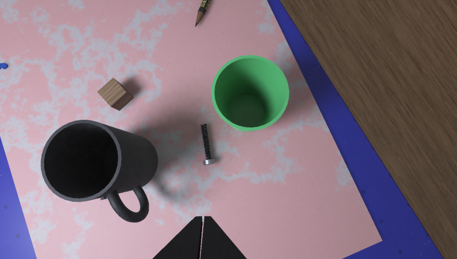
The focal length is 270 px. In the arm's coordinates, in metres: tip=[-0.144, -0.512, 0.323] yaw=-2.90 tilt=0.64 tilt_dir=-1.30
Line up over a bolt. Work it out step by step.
Bolt: pixel (206, 145)
Going straight down, the gripper lands at: (225, 182)
Gap right in the image: about -0.022 m
Gap up in the image: about 0.047 m
Image right, in the arm's axes = (cos(yaw), sin(yaw)) = (cos(-2.90), sin(-2.90)) = (-0.971, -0.239)
Image up, in the arm's axes = (-sin(yaw), cos(yaw)) = (0.239, -0.971)
Move = gap right * image right + gap up * image up = -0.022 * (-0.971, -0.239) + 0.047 * (0.239, -0.971) = (0.033, -0.040) m
Goal = tip + move = (-0.144, -0.512) + (0.033, -0.040) = (-0.111, -0.552) m
Length of the move = sqrt(0.033^2 + (-0.040)^2) = 0.052 m
Lined up before the move (within 0.02 m)? 0.052 >= 0.02, so no
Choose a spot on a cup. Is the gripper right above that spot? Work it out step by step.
Cup: pixel (250, 93)
Going straight down, the gripper lands at: (225, 182)
Gap right in the image: about 0.035 m
Gap up in the image: about 0.113 m
Image right, in the arm's axes = (cos(yaw), sin(yaw)) = (cos(-2.90), sin(-2.90)) = (-0.971, -0.239)
Image up, in the arm's axes = (-sin(yaw), cos(yaw)) = (0.239, -0.971)
Move = gap right * image right + gap up * image up = 0.035 * (-0.971, -0.239) + 0.113 * (0.239, -0.971) = (-0.007, -0.118) m
Goal = tip + move = (-0.144, -0.512) + (-0.007, -0.118) = (-0.151, -0.630) m
Length of the move = sqrt((-0.007)^2 + (-0.118)^2) = 0.118 m
Lined up (within 0.02 m)? 0.118 >= 0.02, so no
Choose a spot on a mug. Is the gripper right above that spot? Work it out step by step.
Mug: pixel (94, 164)
Going straight down, the gripper lands at: (225, 182)
Gap right in the image: about -0.155 m
Gap up in the image: about 0.026 m
Image right, in the arm's axes = (cos(yaw), sin(yaw)) = (cos(-2.90), sin(-2.90)) = (-0.971, -0.239)
Image up, in the arm's axes = (-sin(yaw), cos(yaw)) = (0.239, -0.971)
Move = gap right * image right + gap up * image up = -0.155 * (-0.971, -0.239) + 0.026 * (0.239, -0.971) = (0.157, 0.012) m
Goal = tip + move = (-0.144, -0.512) + (0.157, 0.012) = (0.013, -0.500) m
Length of the move = sqrt(0.157^2 + 0.012^2) = 0.157 m
Lined up (within 0.02 m)? 0.157 >= 0.02, so no
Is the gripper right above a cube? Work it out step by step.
Cube: pixel (115, 94)
Going straight down, the gripper lands at: (225, 182)
Gap right in the image: about -0.133 m
Gap up in the image: about 0.111 m
Image right, in the arm's axes = (cos(yaw), sin(yaw)) = (cos(-2.90), sin(-2.90)) = (-0.971, -0.239)
Image up, in the arm's axes = (-sin(yaw), cos(yaw)) = (0.239, -0.971)
Move = gap right * image right + gap up * image up = -0.133 * (-0.971, -0.239) + 0.111 * (0.239, -0.971) = (0.156, -0.076) m
Goal = tip + move = (-0.144, -0.512) + (0.156, -0.076) = (0.012, -0.588) m
Length of the move = sqrt(0.156^2 + (-0.076)^2) = 0.174 m
Lined up (within 0.02 m)? 0.174 >= 0.02, so no
